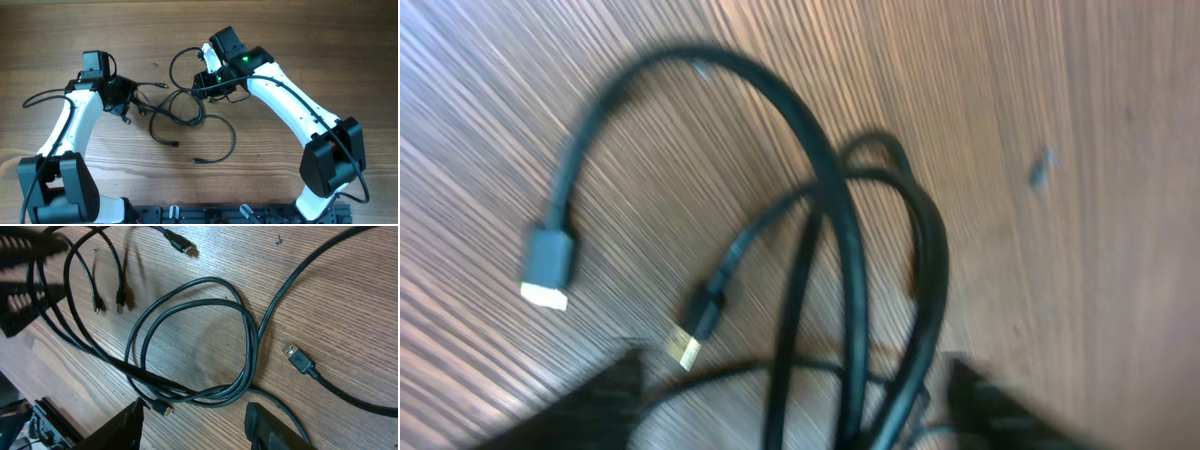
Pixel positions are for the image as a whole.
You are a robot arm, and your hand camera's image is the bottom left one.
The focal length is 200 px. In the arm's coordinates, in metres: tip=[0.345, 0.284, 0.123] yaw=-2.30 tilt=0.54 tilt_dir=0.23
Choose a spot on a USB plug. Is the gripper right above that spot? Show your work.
USB plug: pixel (298, 358)
Where the gripper would land: (249, 360)
Error right in the picture ≈ 0.044 m
Error up in the picture ≈ 0.005 m
Picture right, in the arm's axes = (cos(yaw), sin(yaw)) = (cos(-2.30), sin(-2.30)) = (-0.666, -0.746)
Picture up, in the arm's axes = (-sin(yaw), cos(yaw)) = (0.746, -0.666)
Move = error right · picture right + error up · picture up = 0.044 · (-0.666, -0.746) + 0.005 · (0.746, -0.666) = (-0.026, -0.036) m
Target = tip + move = (0.345, 0.284) + (-0.026, -0.036) = (0.319, 0.248) m
Length of the move = √((-0.026)² + (-0.036)²) = 0.044 m
Lined up (within 0.02 m)? 0.044 ≥ 0.02, so no
